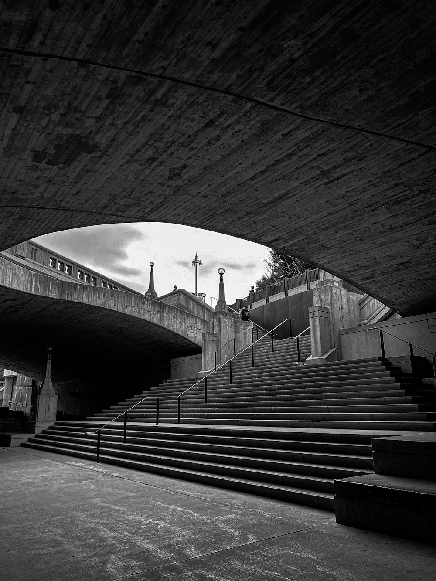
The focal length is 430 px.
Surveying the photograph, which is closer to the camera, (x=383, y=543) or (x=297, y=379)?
(x=383, y=543)

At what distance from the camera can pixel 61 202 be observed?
817 cm

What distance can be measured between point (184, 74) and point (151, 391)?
15.7 metres

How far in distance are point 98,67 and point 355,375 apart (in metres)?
9.35

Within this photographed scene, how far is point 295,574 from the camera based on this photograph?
3.25 m

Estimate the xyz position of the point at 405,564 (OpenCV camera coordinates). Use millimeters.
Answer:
(1457, 2134, 3322)

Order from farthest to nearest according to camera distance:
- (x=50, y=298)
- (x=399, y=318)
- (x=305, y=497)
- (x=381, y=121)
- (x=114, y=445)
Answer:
1. (x=50, y=298)
2. (x=399, y=318)
3. (x=114, y=445)
4. (x=381, y=121)
5. (x=305, y=497)

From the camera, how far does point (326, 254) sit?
11266mm

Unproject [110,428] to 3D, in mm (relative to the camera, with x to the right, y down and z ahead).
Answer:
(-3308, 4271, 13195)

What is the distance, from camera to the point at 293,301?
23.4 m

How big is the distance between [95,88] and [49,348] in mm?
14676

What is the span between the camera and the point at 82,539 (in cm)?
434

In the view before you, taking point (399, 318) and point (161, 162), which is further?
point (399, 318)

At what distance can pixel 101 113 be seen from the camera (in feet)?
19.8

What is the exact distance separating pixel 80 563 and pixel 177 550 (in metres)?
0.84

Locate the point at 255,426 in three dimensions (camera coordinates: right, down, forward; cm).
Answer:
(89, 320, 1004)

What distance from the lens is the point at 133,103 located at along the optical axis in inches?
232

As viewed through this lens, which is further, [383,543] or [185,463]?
[185,463]

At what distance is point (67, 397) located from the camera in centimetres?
3372

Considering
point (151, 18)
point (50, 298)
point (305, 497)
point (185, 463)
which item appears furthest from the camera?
point (50, 298)

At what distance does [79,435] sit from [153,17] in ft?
42.1

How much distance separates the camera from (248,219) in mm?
9594

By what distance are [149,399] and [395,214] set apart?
1172 centimetres
